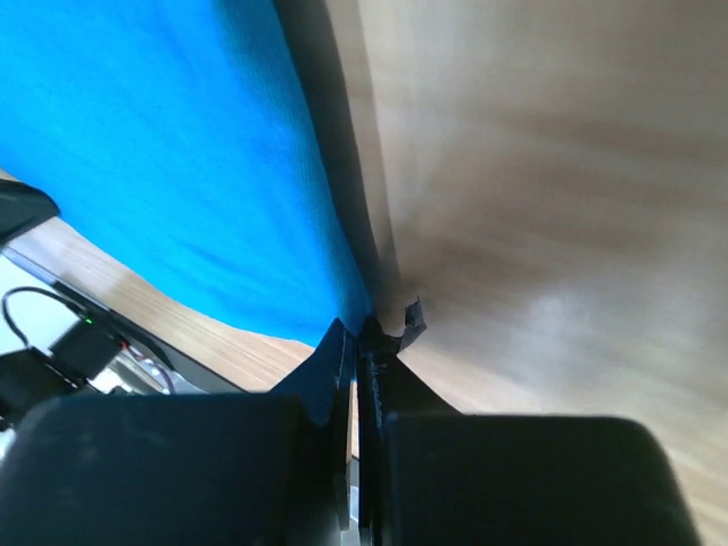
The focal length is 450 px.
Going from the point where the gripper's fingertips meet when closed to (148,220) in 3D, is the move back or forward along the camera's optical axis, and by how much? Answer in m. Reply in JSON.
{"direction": "forward", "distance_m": 0.034}

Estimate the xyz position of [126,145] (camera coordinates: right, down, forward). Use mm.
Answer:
(-77, -41, 142)

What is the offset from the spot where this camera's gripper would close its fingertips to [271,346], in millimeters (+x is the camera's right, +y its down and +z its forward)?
(-48, 22, 90)

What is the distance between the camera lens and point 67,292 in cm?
54.0

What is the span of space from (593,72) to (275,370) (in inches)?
9.91

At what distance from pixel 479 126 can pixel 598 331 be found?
0.051 metres

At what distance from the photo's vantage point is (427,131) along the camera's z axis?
0.253 ft

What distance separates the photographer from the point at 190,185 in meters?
0.139

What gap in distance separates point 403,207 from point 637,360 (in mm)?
58

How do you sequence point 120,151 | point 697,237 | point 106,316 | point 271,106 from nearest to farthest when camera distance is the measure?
point 697,237
point 271,106
point 120,151
point 106,316

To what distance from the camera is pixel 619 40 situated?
0.052 m

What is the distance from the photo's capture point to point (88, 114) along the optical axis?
0.458 ft

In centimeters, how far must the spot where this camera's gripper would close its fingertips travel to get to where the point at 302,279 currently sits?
2.4

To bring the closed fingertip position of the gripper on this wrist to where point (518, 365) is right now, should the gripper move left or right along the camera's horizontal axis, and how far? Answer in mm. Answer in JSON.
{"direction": "right", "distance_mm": 44}

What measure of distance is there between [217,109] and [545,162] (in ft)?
0.238

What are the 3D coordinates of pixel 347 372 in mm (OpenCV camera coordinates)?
(-4, 22, 100)

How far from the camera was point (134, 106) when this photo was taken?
120 millimetres

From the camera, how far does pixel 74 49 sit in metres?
0.115

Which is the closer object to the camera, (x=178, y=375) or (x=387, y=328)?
(x=387, y=328)

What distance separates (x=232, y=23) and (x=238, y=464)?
0.251ft

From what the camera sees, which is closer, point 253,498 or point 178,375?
point 253,498

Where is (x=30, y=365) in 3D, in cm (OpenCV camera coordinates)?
(-36.0, 10.0, 47.2)

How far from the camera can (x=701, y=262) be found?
0.068m

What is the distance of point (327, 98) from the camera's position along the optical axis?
8.4cm

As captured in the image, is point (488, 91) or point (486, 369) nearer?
point (488, 91)

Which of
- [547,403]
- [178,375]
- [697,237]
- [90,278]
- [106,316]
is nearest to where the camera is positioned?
[697,237]

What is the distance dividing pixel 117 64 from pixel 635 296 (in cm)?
12.8
